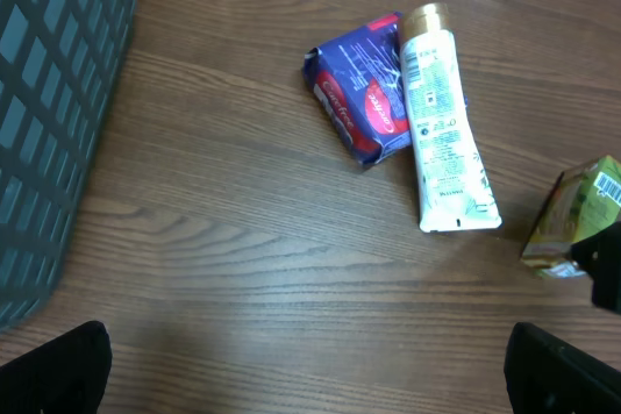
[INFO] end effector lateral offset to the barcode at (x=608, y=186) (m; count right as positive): +0.288
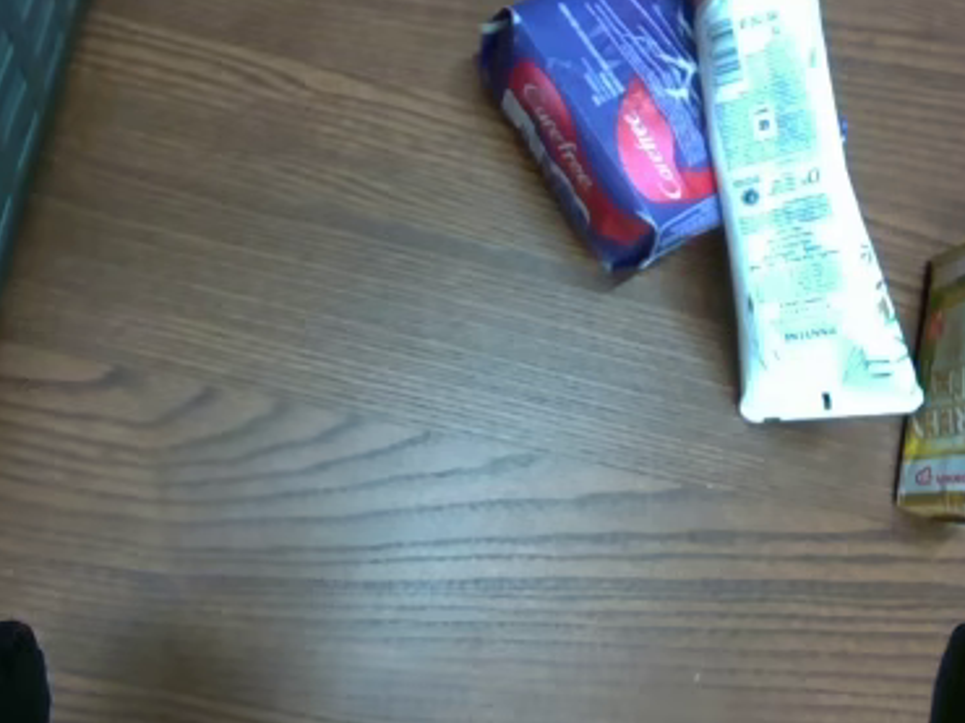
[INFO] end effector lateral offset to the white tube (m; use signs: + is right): +0.148
